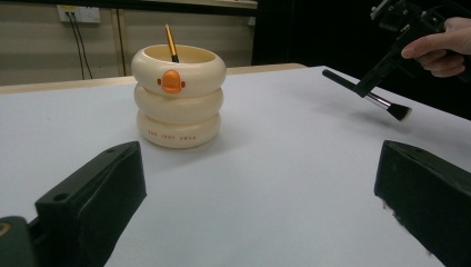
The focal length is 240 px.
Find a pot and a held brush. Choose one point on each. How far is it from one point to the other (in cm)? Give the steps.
Pot: pixel (179, 97), depth: about 24.4 cm
Held brush: pixel (388, 105), depth: about 37.9 cm
Offset across the image: about 29.9 cm
Depth offset = 37.9 - 24.4 = 13.5 cm
Distance = sqrt(offset across the image^2 + depth offset^2) = sqrt(29.9^2 + 13.5^2) = 32.8 cm
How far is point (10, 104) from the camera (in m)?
0.321
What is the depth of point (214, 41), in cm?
173.2
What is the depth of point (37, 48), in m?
1.124
